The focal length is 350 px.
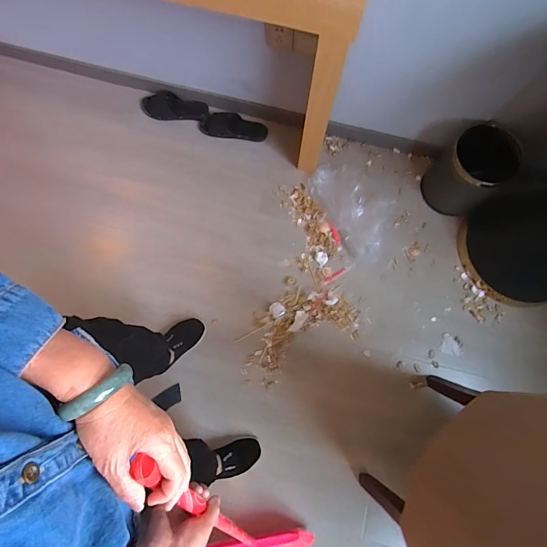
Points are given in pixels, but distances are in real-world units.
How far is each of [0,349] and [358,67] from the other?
1233mm

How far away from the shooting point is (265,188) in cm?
133.7

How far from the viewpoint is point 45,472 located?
23.7 centimetres

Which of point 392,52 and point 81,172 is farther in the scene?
point 81,172

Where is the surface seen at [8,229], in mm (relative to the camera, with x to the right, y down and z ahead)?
(-1027, -170, 1352)

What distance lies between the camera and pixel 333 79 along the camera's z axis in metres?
0.840

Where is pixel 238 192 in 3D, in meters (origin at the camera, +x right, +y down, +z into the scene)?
(-0.137, -0.318, 1.364)

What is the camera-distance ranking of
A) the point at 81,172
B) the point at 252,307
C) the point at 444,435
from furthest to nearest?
the point at 81,172 → the point at 252,307 → the point at 444,435

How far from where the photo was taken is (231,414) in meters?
1.130

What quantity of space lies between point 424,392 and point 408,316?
23.7cm

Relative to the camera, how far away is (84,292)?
1.296 meters

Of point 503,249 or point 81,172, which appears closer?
point 503,249

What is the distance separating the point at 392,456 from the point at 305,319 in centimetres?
47.7

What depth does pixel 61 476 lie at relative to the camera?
24.7 centimetres

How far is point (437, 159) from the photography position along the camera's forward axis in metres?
1.162

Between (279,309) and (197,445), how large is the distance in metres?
0.528

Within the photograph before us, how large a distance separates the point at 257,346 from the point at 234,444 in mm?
306

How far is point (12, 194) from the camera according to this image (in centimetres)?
137.4

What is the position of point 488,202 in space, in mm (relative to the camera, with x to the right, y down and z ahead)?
(691, -228, 1121)

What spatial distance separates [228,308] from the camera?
1.240m

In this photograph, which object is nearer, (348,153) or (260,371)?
(260,371)

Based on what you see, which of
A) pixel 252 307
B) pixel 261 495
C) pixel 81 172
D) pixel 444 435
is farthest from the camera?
pixel 81 172

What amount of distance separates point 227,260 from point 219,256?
1.34 inches
